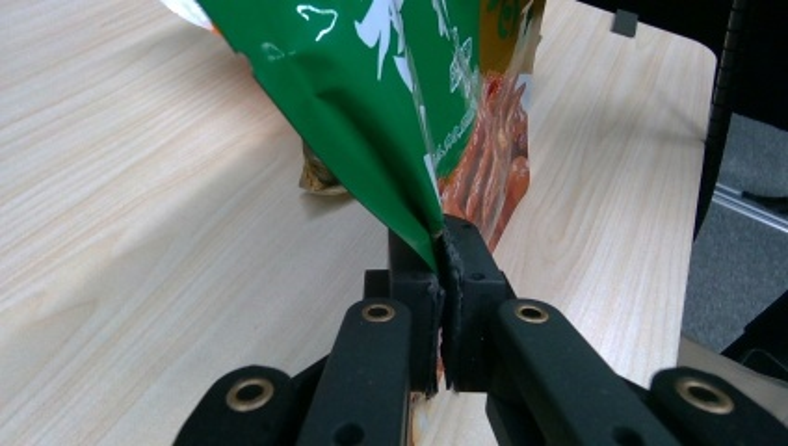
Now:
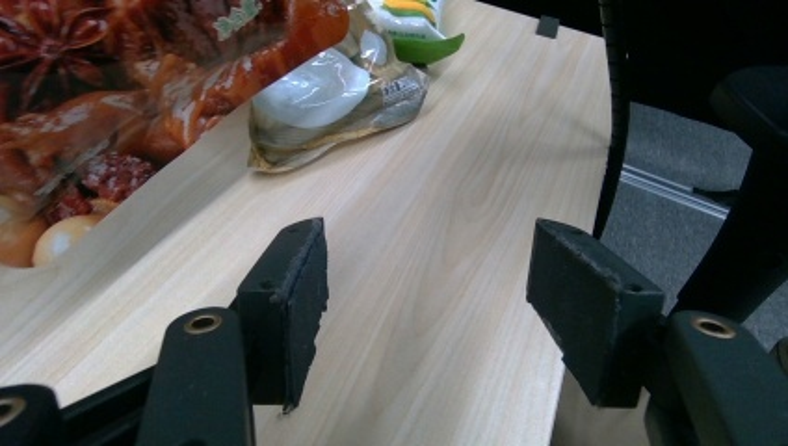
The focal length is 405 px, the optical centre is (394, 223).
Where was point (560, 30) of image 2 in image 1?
[638, 28]
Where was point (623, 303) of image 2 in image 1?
on the gripper
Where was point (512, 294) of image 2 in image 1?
hidden
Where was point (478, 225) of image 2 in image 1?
[557, 269]
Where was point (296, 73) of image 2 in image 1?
hidden
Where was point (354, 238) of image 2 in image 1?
hidden
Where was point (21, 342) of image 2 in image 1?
[53, 393]
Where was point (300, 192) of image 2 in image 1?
[356, 219]
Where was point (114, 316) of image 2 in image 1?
[153, 366]
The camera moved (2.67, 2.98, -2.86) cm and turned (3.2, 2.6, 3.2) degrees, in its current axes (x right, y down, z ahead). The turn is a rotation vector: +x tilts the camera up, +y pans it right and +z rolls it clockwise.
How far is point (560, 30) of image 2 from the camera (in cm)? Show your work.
Match in image 1: (638, 28)
Lens distortion: small
Without the rotation = (638, 28) rotated by (-3.2, -2.6, -3.2) degrees = (598, 48)
Parallax in x = 598 - 560 = 38 px
Pixels from centre = 598 - 394 = 204 px
Depth = (focal length × move right - pixels from centre × move ahead) / parallax = (405 × 2.67 - 204 × (-2.86)) / 38 = (1081.35 - (-583.44)) / 38 = 1664.79 / 38 = 43.8 cm
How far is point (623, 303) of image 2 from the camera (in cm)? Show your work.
Match in image 1: it moves with the camera, so can't triangulate
Estimated depth ≈ 7.0 cm
